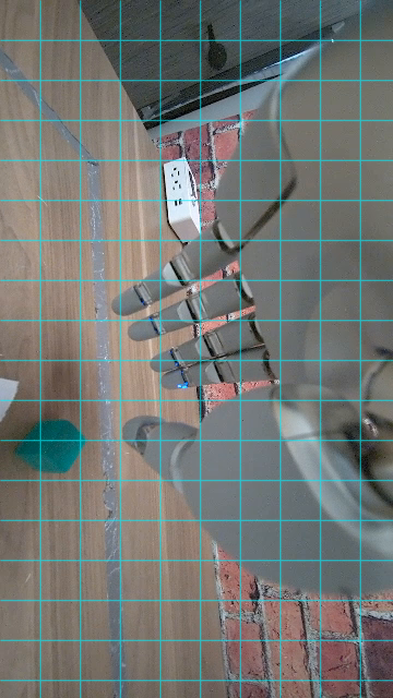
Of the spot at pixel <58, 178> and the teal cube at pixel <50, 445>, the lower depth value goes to the teal cube at pixel <50, 445>.
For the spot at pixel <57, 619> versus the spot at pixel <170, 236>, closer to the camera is the spot at pixel <57, 619>.
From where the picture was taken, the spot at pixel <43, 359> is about 18.3 centimetres away.
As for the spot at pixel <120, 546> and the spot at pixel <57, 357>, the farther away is the spot at pixel <120, 546>.
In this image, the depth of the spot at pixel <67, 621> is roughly 17.1 centimetres.
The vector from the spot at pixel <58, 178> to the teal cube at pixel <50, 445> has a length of 23.4 centimetres.
